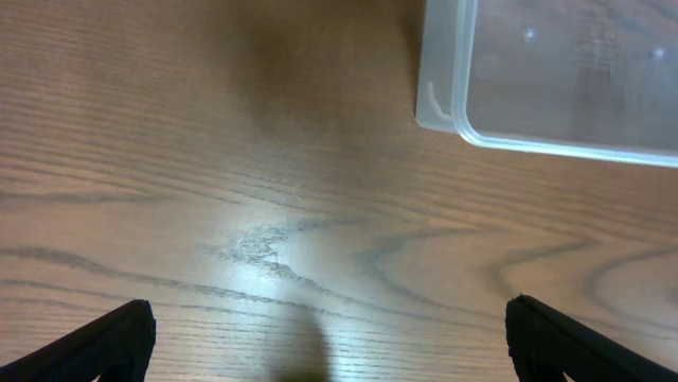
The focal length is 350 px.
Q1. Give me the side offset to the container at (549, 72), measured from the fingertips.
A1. 16.9 cm right

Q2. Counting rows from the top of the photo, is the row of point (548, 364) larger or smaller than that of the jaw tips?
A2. larger

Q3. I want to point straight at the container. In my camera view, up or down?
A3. up

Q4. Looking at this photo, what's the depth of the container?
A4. 27.8 cm

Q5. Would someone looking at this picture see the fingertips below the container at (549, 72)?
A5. yes

